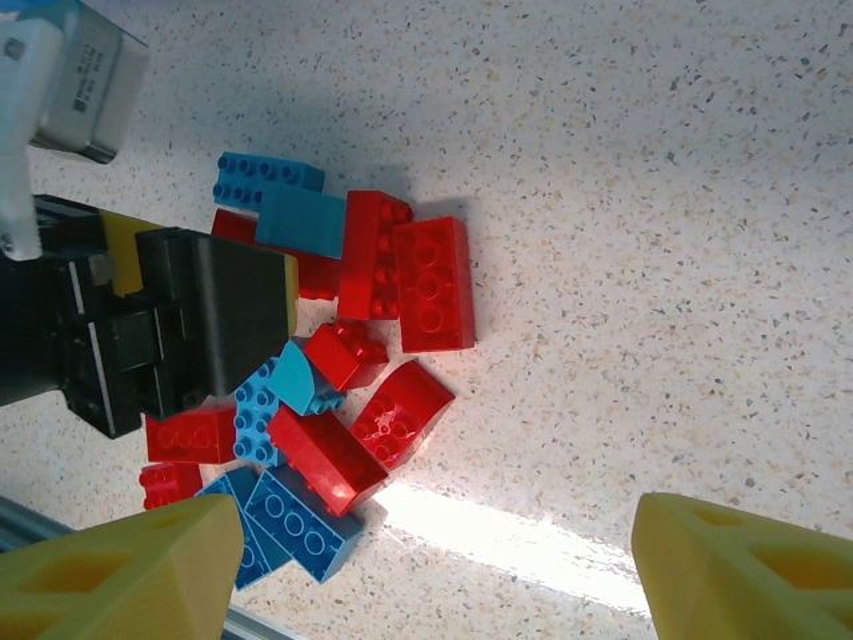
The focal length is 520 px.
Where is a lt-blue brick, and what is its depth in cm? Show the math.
Location: (300, 220)
Endpoints: (260, 212), (344, 228)
Size in the image = √((344 − 260)² + (228 − 212)²) = 86 px
Actual size ≈ 4.3 cm
Depth = focal length × actual size ÷ size in the image = 520 × 4.3 ÷ 86 = 26.0 cm
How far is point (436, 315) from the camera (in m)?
0.253
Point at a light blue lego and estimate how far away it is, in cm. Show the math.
Location: (321, 539)
Endpoints: (256, 485), (347, 558)
Size in the image = √((347 − 256)² + (558 − 485)²) = 117 px
Actual size ≈ 6.7 cm
Depth = focal length × actual size ÷ size in the image = 520 × 6.7 ÷ 117 = 29.8 cm
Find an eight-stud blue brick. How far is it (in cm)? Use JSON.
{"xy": [259, 403], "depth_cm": 29.7}
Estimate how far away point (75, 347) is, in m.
0.161
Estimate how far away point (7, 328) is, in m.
0.154
